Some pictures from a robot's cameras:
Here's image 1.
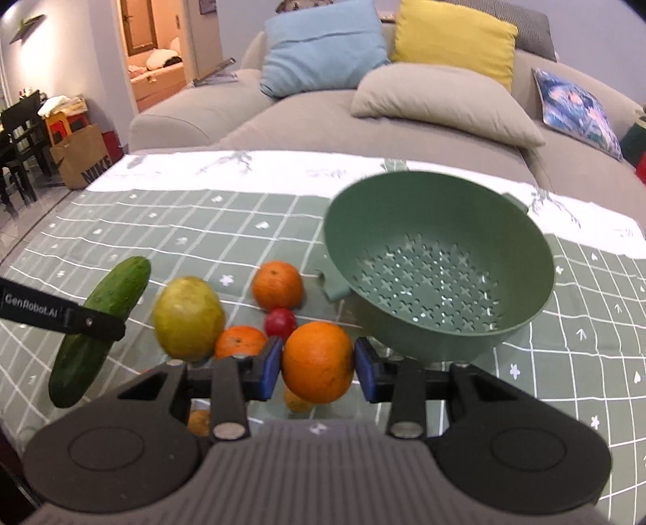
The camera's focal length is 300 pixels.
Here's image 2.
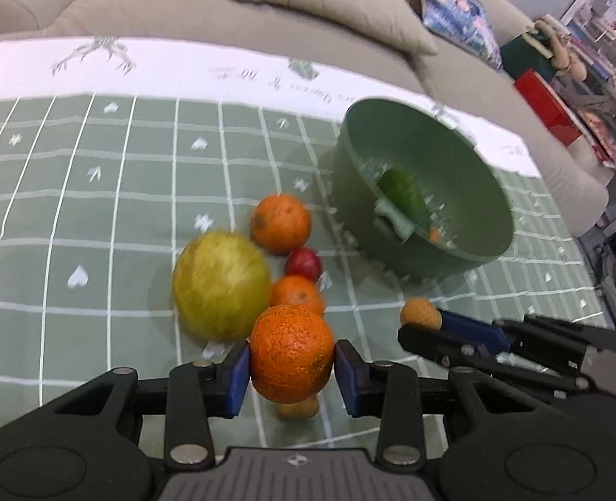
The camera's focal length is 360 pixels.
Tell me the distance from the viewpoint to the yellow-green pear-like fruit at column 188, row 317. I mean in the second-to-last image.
roughly 8.1 inches
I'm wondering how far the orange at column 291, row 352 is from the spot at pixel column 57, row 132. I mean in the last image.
roughly 12.2 inches
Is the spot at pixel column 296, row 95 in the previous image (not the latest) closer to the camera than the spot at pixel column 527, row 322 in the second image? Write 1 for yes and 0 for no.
0
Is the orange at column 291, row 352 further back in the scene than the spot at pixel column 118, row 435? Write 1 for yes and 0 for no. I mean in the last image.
1
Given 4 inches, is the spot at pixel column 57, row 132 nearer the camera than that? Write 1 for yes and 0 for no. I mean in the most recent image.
0
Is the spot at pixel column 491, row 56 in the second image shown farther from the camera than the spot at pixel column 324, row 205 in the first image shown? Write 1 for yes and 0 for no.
1
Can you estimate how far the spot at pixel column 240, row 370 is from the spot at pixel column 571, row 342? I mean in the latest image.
roughly 7.0 inches
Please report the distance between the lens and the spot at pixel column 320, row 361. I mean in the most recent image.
roughly 5.4 inches
